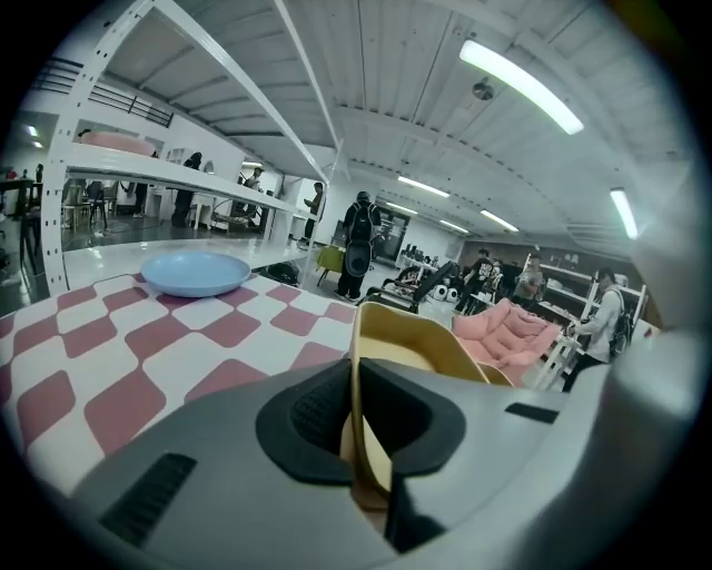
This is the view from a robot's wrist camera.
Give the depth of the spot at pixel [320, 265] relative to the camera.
about 2.506 m
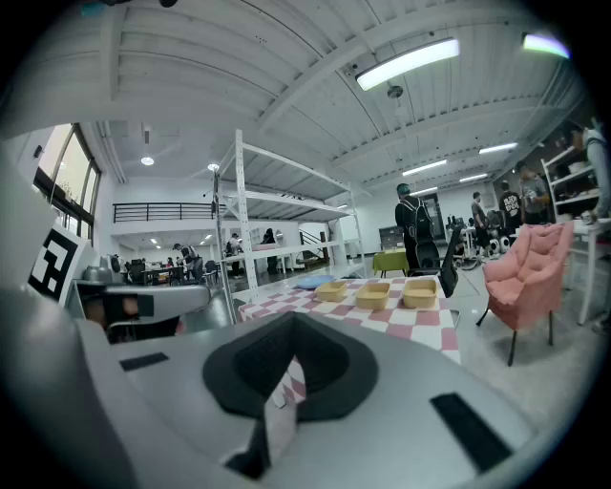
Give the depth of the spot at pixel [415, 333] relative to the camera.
about 0.250 m
